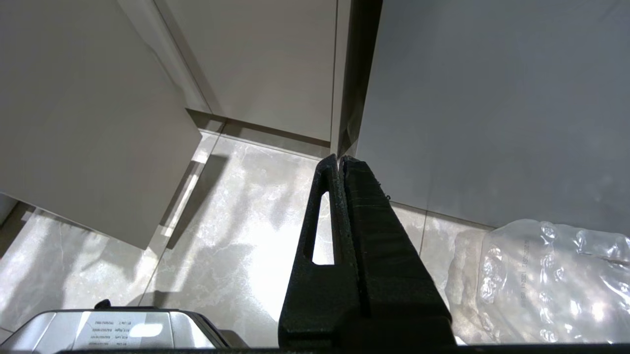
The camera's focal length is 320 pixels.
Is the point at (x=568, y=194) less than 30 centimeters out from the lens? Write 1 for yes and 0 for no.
0

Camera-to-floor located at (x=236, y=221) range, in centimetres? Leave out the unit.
80.8

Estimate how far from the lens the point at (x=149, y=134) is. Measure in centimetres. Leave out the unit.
59.8

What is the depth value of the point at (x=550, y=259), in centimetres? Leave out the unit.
65.0

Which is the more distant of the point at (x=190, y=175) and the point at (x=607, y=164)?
point at (x=190, y=175)

